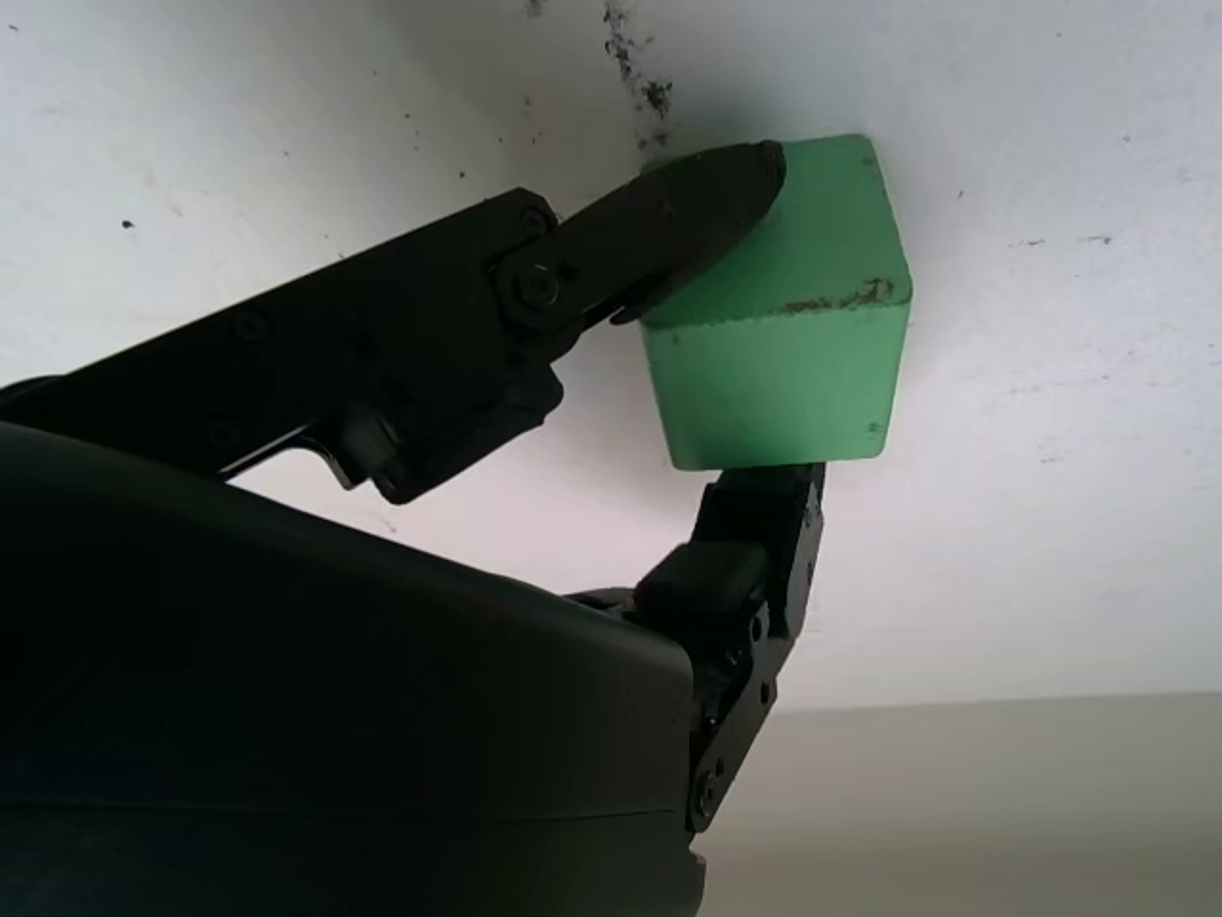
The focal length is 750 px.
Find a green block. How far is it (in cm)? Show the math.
Position in the image: (774, 352)
Edges: (642, 325), (911, 289)
Apparent size = sqrt((911 - 642)**2 + (325 - 289)**2) = 271 px
True size ~ 4.2 cm
Distance from the camera = focal length * true size / apparent size = 750 * 4.2 / 271 = 11.6 cm
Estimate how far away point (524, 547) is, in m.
0.332
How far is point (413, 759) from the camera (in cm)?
6.2
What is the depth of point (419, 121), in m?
0.148
